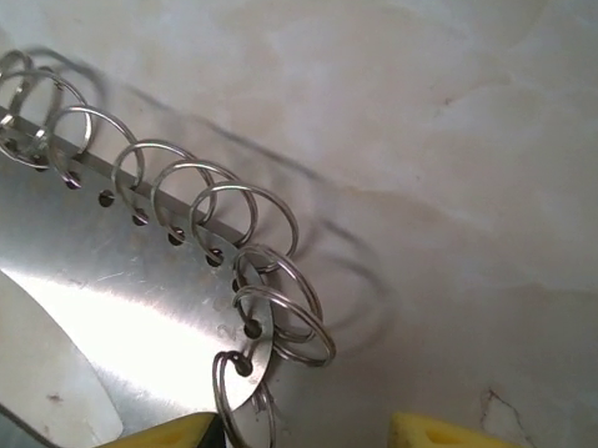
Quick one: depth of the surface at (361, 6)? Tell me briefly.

I'd say 108 millimetres.

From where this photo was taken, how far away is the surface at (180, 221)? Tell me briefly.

That's 112 millimetres.

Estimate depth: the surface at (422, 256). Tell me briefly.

Estimated at 99 millimetres.

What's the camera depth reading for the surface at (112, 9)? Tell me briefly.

It's about 122 millimetres away.

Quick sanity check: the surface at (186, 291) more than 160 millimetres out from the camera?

Nope.

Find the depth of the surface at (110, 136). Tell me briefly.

I'd estimate 119 millimetres.

